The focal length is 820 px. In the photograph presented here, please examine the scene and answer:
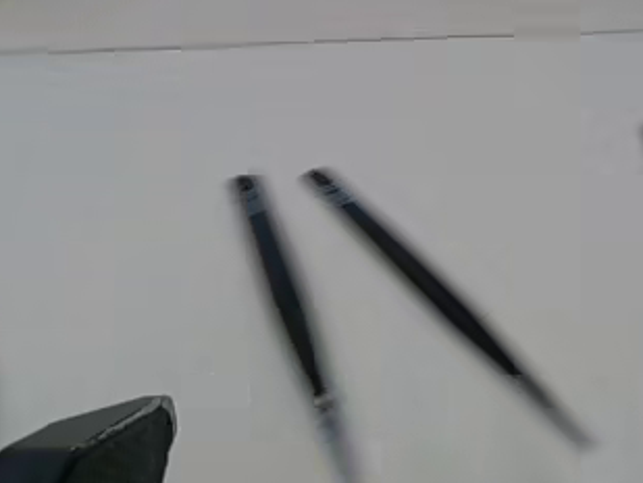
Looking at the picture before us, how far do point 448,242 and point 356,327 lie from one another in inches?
1.66

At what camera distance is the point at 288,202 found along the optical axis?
24.6cm

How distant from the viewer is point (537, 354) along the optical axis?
0.625 feet

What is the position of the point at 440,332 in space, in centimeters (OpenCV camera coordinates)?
(2.9, 2.2, 19.8)

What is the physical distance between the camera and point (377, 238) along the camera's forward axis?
226 millimetres

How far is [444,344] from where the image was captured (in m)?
0.195

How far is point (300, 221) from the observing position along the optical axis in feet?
0.780

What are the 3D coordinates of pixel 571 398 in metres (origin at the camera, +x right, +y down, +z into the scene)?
(0.056, 0.035, 0.179)

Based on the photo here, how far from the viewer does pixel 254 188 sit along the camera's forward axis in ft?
0.819

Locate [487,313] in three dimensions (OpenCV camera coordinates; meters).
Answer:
(0.042, 0.018, 0.203)

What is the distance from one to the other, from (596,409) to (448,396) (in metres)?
0.033

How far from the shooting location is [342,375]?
188mm

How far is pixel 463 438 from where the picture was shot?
172mm

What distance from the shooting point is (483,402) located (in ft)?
0.588
